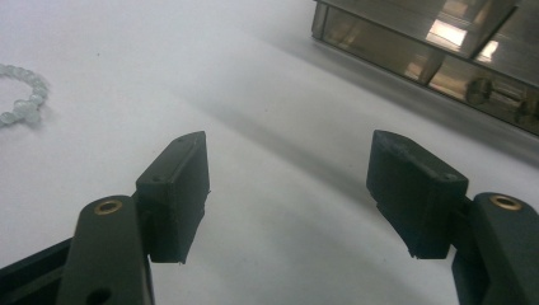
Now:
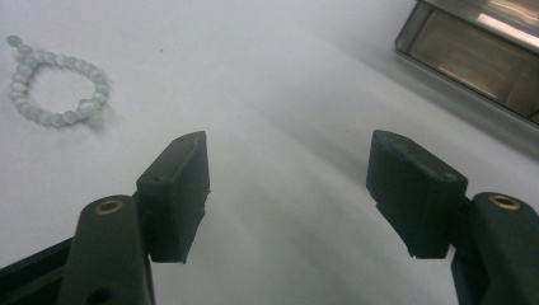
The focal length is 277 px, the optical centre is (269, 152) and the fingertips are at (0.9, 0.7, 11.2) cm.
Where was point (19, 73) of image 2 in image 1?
out of view
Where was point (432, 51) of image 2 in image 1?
[341, 35]
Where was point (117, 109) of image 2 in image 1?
[55, 109]
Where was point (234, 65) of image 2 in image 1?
[166, 62]
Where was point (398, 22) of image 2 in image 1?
[310, 14]
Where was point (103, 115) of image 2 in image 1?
[41, 114]
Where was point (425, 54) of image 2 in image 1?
[336, 38]
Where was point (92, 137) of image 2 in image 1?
[30, 135]
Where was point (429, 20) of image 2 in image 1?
[329, 12]
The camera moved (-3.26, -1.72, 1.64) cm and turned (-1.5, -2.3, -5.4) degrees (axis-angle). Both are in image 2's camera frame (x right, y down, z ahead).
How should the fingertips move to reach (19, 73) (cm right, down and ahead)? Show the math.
Match in image 1: out of view, so can't triangulate
Estimated depth ≈ 14.3 cm
Right of the camera = (x - centre x) * depth / focal length = (19 - 269) * 14.3 / 277 = -12.9 cm
Down from the camera = (y - centre y) * depth / focal length = (73 - 152) * 14.3 / 277 = -4.1 cm
From the fingertips = (right, down, depth) - fingertips = (-12.9, -4.1, 14.3) - (0.9, 0.7, 11.2) = (-13.8, -4.8, 3.1) cm
Is that point where the fingertips would close? no
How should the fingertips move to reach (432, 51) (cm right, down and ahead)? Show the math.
Match in image 1: (341, 35)
Lens distortion: small
Corrected for the turn = (341, 35) rotated by (1.5, 2.3, 5.4) degrees = (365, 33)
Disparity in x = 365 - 432 = -67 px
Pixels from centre = 365 - 269 = 96 px
Depth = (focal length * move right - pixels from centre * move ahead) / disparity = (277 * (-3.26) - 96 * 1.64) / (-67) = (-903.02 - 157.44) / (-67) = -1060.46 / (-67) = 15.8 cm
Right of the camera = (x - centre x) * depth / focal length = (432 - 269) * 15.8 / 277 = 9.3 cm
Down from the camera = (y - centre y) * depth / focal length = (51 - 152) * 15.8 / 277 = -5.8 cm
From the fingertips = (right, down, depth) - fingertips = (9.3, -5.8, 15.8) - (0.9, 0.7, 11.2) = (8.4, -6.5, 4.6) cm
Is that point where the fingertips would close? no
